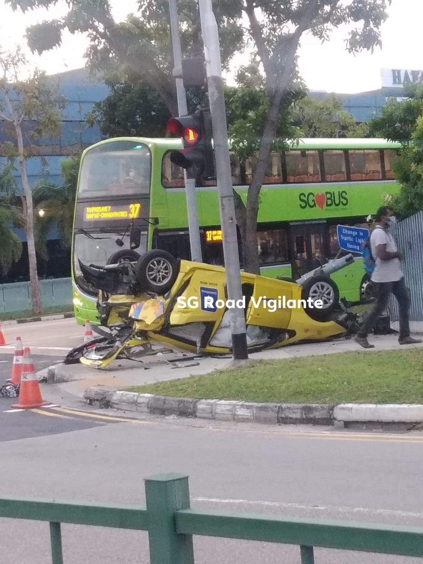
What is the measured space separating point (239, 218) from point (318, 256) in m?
3.22

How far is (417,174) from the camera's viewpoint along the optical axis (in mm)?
13461

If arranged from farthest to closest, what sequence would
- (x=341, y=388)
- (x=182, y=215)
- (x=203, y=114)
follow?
1. (x=182, y=215)
2. (x=203, y=114)
3. (x=341, y=388)

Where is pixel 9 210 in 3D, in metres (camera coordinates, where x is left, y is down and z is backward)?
(7.90, -2.81, -33.44)

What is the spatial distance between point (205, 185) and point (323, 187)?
3395mm

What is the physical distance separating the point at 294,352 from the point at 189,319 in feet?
6.10

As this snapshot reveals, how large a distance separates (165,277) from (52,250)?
28648 mm

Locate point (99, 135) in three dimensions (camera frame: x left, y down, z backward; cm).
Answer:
(552, -725, -4225)

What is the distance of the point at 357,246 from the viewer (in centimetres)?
1403

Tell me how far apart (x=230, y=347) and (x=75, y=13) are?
9966 millimetres

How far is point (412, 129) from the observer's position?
14.2 metres

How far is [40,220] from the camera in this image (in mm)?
35844

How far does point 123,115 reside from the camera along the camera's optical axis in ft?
105

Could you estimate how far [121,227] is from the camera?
18188mm

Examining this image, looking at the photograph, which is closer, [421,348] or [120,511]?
[120,511]

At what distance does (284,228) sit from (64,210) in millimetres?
17197

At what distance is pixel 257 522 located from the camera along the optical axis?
221 cm

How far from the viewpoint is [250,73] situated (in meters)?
24.3

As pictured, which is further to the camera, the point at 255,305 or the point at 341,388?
the point at 255,305

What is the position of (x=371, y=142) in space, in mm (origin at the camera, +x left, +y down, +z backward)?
(-4170, -3653, -22312)

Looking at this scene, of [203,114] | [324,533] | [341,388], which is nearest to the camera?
[324,533]

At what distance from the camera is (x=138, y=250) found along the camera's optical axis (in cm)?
1808

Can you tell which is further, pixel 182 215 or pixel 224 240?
pixel 182 215
